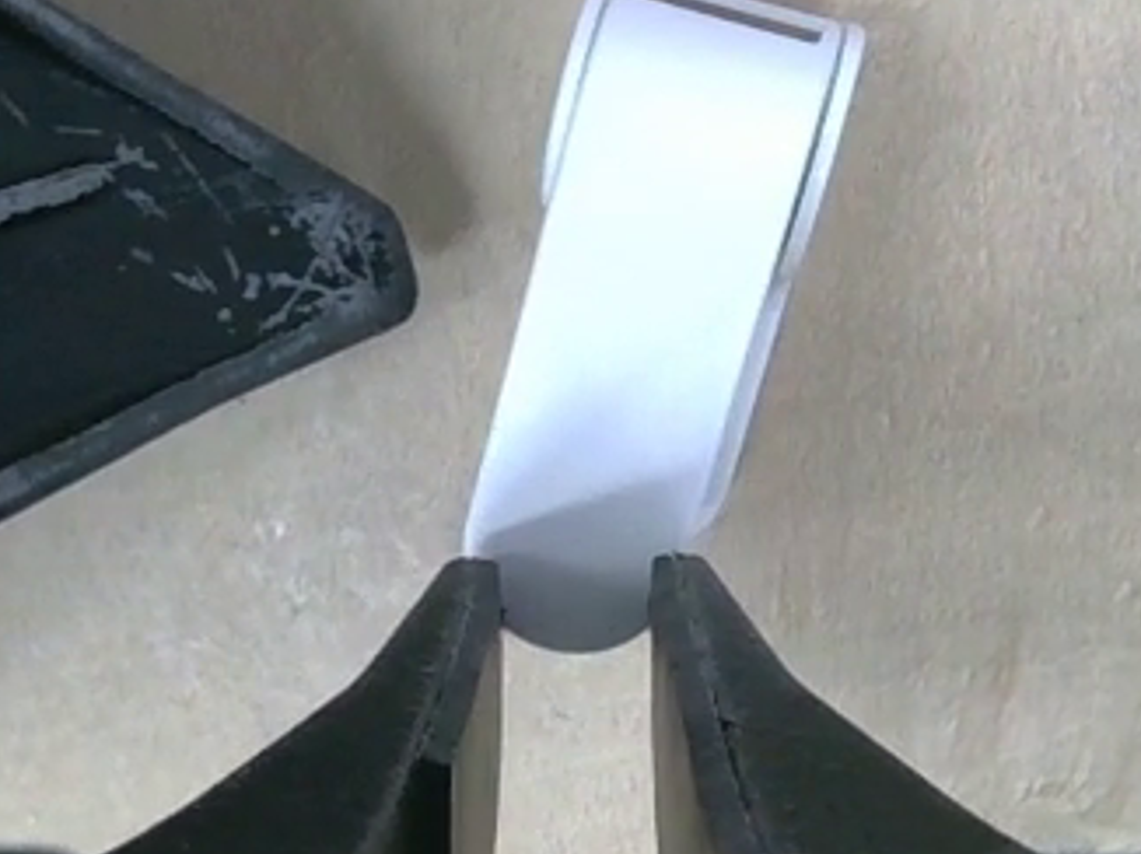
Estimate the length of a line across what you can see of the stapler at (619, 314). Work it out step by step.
True size ≈ 2.4 cm
Edge pixels: (527, 290), (770, 355)
Size in pixels = √((770 - 527)² + (355 - 290)²) = 252 px
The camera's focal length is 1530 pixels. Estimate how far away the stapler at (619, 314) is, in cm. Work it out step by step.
Depth = focal length × true size / size in pixels = 1530 × 2.4 / 252 = 14.6 cm
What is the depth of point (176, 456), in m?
0.19
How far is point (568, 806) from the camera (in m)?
0.20
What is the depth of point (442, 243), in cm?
17.6
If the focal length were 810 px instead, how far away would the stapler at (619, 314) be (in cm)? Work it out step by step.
Depth = focal length × true size / size in pixels = 810 × 2.4 / 252 = 7.7 cm
